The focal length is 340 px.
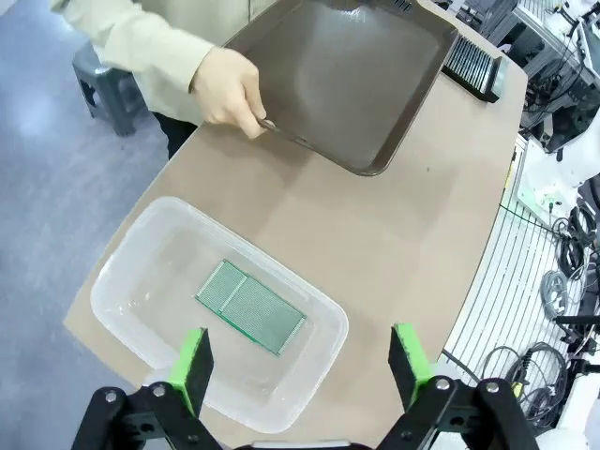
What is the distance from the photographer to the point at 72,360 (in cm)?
117.4

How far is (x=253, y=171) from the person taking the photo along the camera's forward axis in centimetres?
57.9

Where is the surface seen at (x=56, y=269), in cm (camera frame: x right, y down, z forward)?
(-111.1, 18.4, 124.9)

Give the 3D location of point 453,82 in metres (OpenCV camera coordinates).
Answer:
(0.372, -0.360, 0.718)

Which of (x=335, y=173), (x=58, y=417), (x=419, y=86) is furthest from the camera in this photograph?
(x=58, y=417)

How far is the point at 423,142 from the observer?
2.149ft

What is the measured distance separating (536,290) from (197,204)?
0.894 metres

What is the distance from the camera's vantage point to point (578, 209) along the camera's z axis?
0.853 m

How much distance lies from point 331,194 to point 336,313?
8.87 inches

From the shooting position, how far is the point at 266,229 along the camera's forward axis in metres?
0.559

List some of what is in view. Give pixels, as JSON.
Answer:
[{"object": "clear box", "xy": [123, 292]}]

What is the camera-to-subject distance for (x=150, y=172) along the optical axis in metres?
1.424

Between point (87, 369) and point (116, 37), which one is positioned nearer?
point (116, 37)

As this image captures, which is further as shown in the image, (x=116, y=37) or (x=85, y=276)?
(x=85, y=276)

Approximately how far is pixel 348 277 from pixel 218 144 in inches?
12.74

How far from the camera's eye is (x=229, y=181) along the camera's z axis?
1.861 ft

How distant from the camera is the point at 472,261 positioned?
612 mm

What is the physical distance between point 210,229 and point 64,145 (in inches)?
57.71
